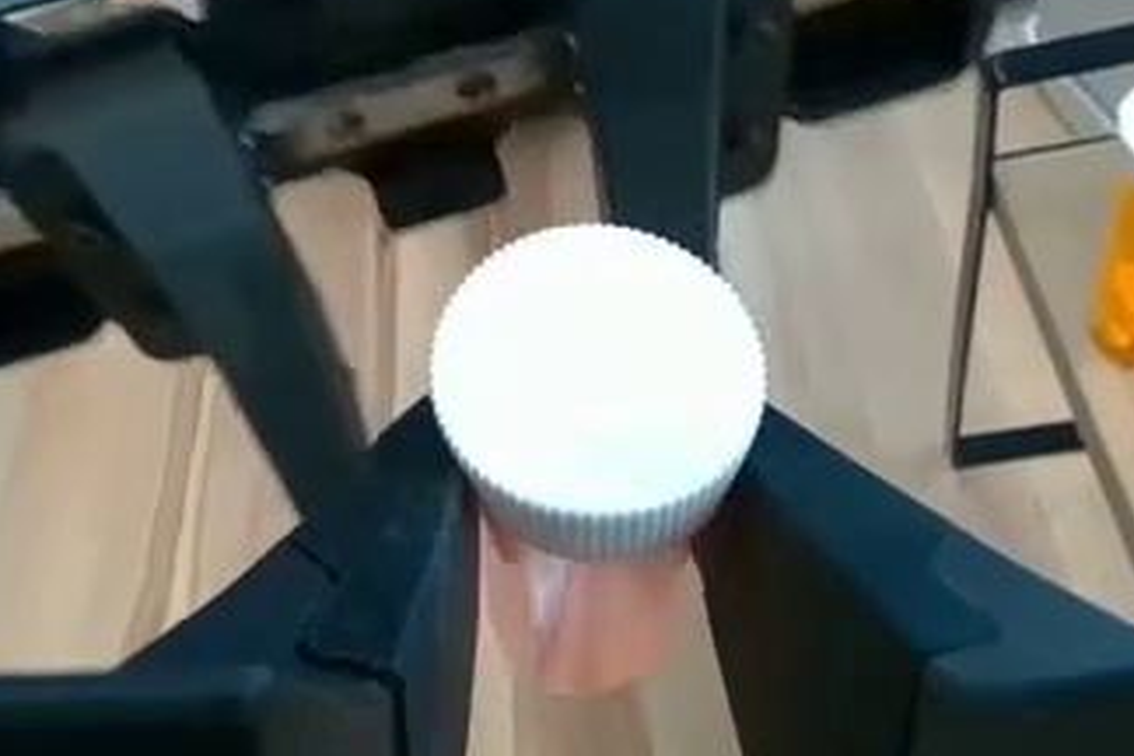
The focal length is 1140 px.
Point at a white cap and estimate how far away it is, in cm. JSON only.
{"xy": [596, 358], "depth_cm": 9.0}
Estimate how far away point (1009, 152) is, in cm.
27.7
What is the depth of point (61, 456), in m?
0.49
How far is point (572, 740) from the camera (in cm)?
36.3
